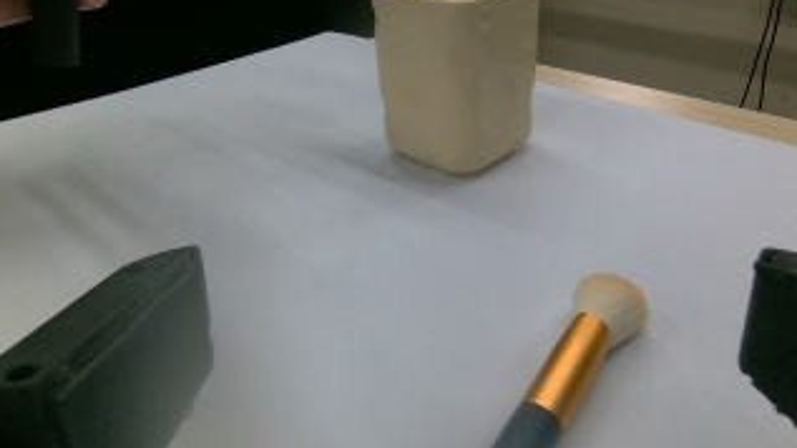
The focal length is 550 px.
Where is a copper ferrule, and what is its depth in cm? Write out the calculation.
Pixel: (566, 373)
Opposite edges: (551, 354), (595, 379)
Span in the image = sqrt((595 - 551)^2 + (379 - 354)^2) = 51 px
Real span: about 1.8 cm
Depth = focal length * real span / span in the image = 550 * 1.8 / 51 = 19.4 cm
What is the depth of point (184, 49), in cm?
86.7
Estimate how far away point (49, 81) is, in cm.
74.4
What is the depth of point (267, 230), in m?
0.309
